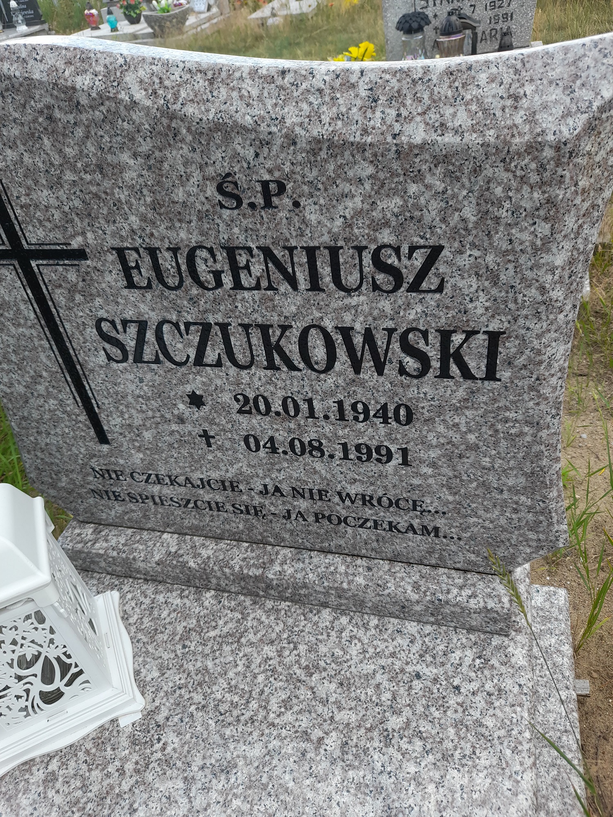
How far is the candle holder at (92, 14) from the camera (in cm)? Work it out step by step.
Endpoints: (89, 2), (93, 30)
Actual size: about 23.8 cm
Apparent size = sqrt((93 - 89)^2 + (30 - 2)^2) = 28 px
Focal length: about 590 px
Distance from the camera = focal length * actual size / apparent size = 590 * 23.8 / 28 = 501.5 cm
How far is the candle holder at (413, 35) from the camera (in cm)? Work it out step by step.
Endpoints: (415, 11), (407, 59)
Actual size: about 21.3 cm
Apparent size = sqrt((415 - 407)^2 + (59 - 11)^2) = 49 px
Distance from the camera = focal length * actual size / apparent size = 590 * 21.3 / 49 = 256.5 cm
